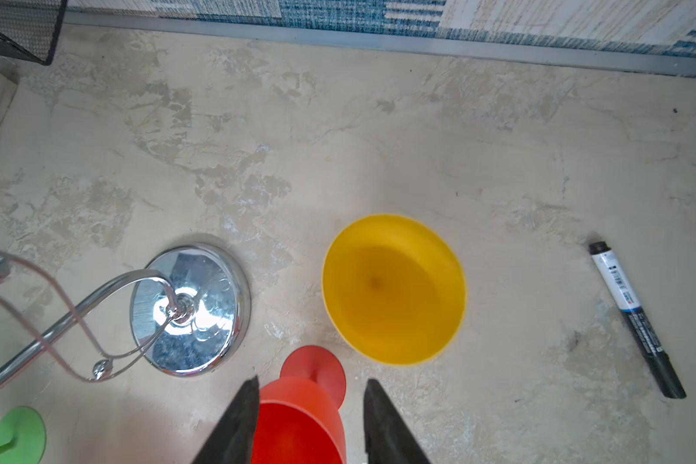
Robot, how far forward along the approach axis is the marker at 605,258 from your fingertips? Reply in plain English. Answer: The marker at 605,258: 0.193 m.
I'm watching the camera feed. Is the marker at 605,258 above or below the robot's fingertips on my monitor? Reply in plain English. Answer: The marker at 605,258 appears above the robot's fingertips in the camera image.
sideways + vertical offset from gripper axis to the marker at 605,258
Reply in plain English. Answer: Move the gripper 0.294 m to the right and 0.062 m down.
